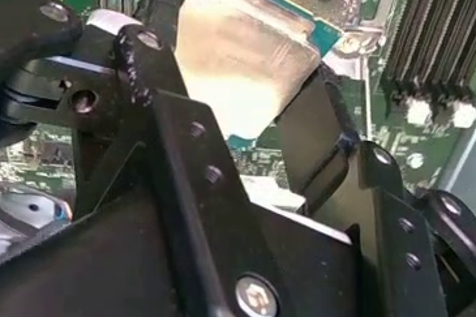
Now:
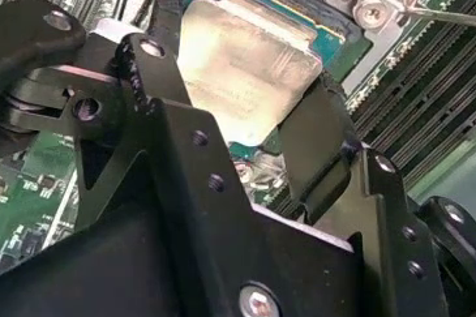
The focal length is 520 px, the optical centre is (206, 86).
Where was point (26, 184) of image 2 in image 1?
hidden
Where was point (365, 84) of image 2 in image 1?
out of view
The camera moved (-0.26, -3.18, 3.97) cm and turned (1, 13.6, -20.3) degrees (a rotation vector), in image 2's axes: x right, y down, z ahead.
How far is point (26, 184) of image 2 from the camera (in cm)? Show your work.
Same point in image 1: hidden, so can't triangulate
Estimated depth ~ 19.1 cm
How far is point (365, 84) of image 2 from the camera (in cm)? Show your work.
Same point in image 1: out of view, so can't triangulate
Estimated depth ~ 16.3 cm
